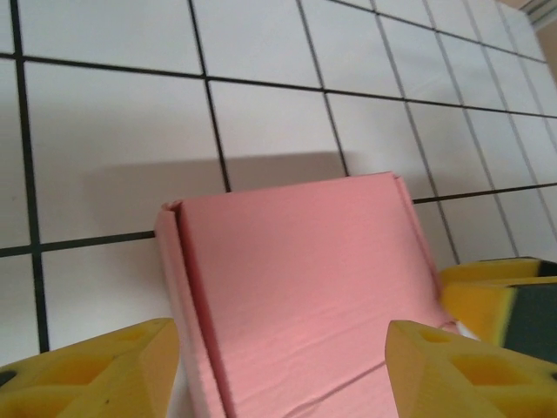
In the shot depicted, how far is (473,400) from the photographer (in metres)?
0.06

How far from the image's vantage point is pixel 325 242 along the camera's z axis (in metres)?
0.18

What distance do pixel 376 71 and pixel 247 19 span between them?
13.1 centimetres

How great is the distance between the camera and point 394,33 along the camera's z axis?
35.5cm

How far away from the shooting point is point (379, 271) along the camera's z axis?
0.637ft

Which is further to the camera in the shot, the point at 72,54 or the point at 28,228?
the point at 72,54

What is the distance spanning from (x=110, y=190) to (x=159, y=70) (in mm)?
84

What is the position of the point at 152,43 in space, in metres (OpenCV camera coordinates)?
(-0.078, -0.105, 0.215)

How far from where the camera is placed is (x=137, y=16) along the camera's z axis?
0.704ft

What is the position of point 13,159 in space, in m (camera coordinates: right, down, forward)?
(-0.125, -0.024, 0.161)

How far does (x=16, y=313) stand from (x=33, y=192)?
0.182 ft

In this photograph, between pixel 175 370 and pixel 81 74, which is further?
pixel 81 74

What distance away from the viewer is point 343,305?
17.6 centimetres

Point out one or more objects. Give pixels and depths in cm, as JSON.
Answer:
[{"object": "paper box", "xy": [305, 287], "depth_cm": 16.9}]

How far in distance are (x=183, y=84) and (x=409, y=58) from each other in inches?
9.96

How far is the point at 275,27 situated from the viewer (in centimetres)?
27.1

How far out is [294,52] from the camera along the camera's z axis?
0.899 feet

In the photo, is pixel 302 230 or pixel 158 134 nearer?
pixel 302 230
